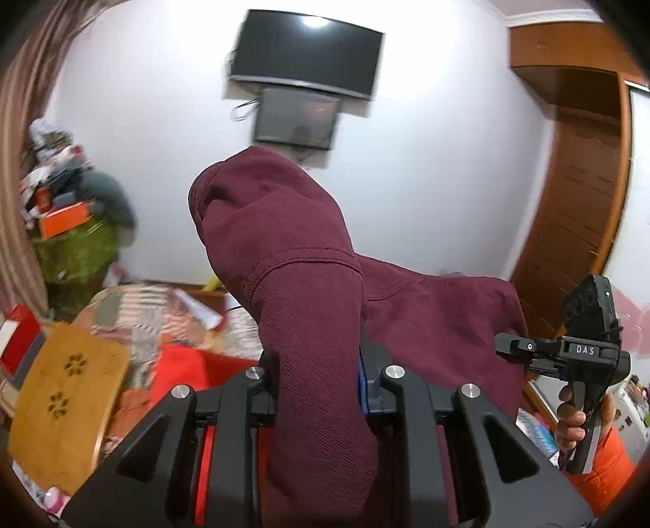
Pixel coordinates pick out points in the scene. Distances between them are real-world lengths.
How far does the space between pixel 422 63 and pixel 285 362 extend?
1612mm

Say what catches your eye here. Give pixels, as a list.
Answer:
- round wooden stool [69,398]
- wooden door [577,195]

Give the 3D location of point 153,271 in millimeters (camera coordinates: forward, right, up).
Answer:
(1302, -1091, -59)

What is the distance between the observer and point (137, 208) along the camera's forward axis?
109.8 cm

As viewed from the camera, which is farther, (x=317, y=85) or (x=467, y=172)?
(x=467, y=172)

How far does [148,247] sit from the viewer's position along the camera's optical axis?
4.013 feet

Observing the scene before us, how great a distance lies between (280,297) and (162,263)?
1553mm

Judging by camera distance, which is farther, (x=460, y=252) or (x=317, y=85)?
(x=460, y=252)

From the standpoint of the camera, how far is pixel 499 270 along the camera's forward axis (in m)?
1.944

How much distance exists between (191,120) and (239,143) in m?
0.298

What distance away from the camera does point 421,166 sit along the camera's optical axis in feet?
4.407

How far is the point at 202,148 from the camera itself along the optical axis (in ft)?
3.483

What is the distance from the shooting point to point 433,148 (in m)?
1.297

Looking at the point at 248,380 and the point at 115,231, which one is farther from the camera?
the point at 115,231

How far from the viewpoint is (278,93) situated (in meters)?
0.955

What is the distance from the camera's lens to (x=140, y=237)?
118.2cm

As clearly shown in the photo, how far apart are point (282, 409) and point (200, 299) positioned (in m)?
0.883

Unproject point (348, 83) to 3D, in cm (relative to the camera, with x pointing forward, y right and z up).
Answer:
(99.6, 10.8, 87.2)
